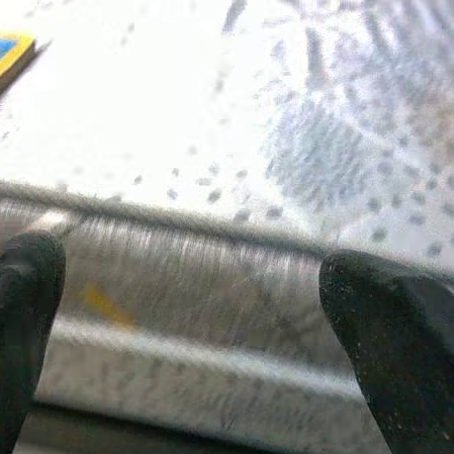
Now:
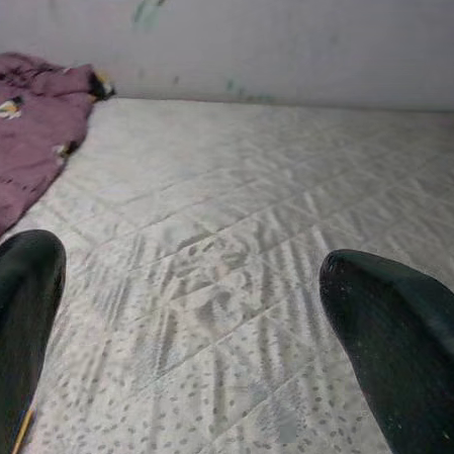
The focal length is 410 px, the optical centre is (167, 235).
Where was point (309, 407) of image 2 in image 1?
[450, 83]
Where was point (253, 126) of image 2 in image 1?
out of view
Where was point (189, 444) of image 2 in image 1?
[272, 90]
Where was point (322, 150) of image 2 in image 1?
out of view
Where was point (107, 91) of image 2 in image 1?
out of view
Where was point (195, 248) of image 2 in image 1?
out of view
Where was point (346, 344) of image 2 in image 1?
on the gripper
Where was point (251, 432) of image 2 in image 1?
[366, 91]
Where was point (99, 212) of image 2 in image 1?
out of view
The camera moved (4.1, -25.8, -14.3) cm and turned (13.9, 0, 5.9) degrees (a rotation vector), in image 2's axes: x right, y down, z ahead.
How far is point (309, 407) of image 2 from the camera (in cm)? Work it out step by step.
Match in image 1: (450, 83)
Lens distortion: too large to triangulate
Estimated depth ≈ 46.8 cm
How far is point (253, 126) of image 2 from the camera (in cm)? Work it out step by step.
Match in image 1: out of view, so can't triangulate
Estimated depth ≈ 118.4 cm
